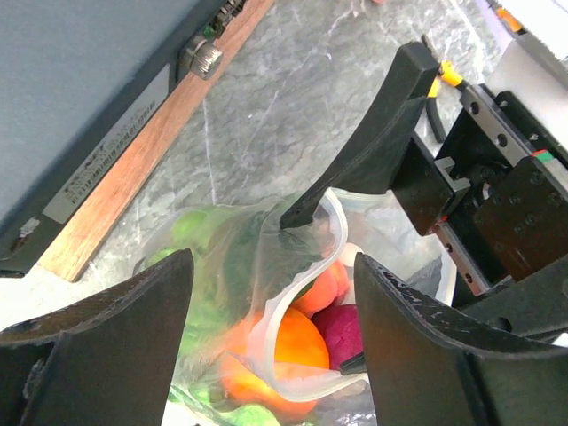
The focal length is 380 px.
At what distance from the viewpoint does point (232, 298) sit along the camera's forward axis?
8.62 inches

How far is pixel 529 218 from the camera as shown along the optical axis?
5.97 inches

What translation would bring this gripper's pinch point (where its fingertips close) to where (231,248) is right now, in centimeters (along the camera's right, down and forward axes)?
(-2.8, 0.3, 8.7)

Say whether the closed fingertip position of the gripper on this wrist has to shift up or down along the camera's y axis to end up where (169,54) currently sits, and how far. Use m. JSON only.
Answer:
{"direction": "up", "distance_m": 0.059}

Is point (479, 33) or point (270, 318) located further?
point (479, 33)

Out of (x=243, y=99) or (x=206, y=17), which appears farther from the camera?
(x=243, y=99)

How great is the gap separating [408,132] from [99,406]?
0.18 metres

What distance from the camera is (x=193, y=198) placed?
397 millimetres

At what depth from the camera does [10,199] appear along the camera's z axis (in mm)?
73

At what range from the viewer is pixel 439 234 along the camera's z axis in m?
0.22

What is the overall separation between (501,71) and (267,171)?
28.5 centimetres

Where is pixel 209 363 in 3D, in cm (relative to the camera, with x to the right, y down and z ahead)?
(-4.3, 8.6, 21.9)

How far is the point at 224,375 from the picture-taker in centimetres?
21.5

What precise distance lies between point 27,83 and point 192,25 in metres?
0.04

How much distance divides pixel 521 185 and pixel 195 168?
1.032ft

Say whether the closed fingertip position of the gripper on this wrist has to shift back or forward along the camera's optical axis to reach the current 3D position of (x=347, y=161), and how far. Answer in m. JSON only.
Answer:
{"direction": "forward", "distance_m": 0.059}

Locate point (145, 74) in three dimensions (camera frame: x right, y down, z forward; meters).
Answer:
(-0.033, -0.033, 0.091)

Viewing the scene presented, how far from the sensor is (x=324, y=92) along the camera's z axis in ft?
1.49

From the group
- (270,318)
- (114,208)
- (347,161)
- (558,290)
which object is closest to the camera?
(558,290)

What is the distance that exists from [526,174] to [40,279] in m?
0.38

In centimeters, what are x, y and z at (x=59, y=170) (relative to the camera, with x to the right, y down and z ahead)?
(-4.7, -0.9, 8.1)

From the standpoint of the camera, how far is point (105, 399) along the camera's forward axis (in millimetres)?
78

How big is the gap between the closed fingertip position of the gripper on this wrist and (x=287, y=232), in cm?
8.5

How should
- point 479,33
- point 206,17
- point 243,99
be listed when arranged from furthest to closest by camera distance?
point 479,33 > point 243,99 > point 206,17

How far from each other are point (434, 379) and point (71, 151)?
0.08m

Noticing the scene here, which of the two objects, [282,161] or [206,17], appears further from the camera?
[282,161]

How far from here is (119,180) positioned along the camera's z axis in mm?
366
